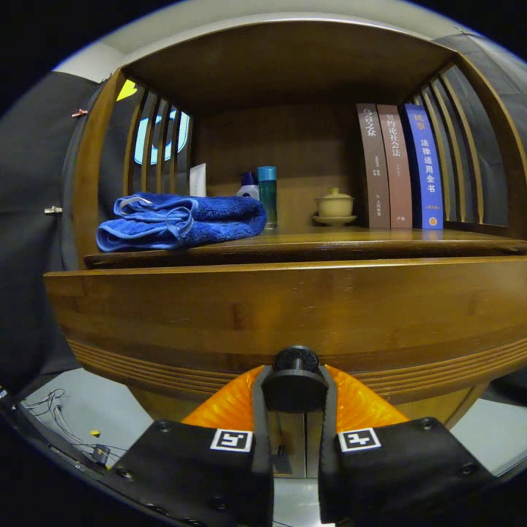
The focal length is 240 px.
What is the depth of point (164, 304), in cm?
15.4
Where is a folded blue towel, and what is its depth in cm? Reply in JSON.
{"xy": [178, 219], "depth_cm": 20.8}
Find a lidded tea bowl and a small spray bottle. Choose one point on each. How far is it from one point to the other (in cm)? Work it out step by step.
Lidded tea bowl: pixel (334, 205), depth: about 42.4 cm
Small spray bottle: pixel (247, 187), depth: about 45.9 cm
Difference in the image plane: about 18.2 cm
Depth difference = 45.9 - 42.4 = 3.5 cm
Straight-line distance = sqrt(difference in the image plane^2 + depth difference^2) = sqrt(18.2^2 + 3.5^2) = 18.5 cm
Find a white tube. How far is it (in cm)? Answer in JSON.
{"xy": [197, 179], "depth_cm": 43.3}
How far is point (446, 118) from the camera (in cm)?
27.6
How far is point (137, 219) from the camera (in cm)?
21.8
